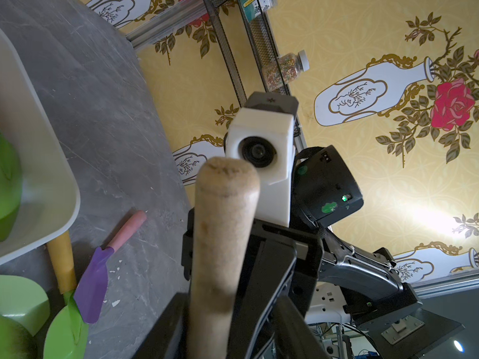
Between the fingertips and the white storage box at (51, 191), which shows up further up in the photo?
the white storage box at (51, 191)
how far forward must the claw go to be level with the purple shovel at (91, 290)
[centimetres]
13.4
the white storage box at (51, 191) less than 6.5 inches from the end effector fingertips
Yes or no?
no
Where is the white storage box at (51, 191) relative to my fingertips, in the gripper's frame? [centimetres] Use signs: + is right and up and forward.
(-21.6, -3.7, 16.8)
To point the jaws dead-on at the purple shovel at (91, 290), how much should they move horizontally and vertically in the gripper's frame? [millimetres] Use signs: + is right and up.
(-183, -161)
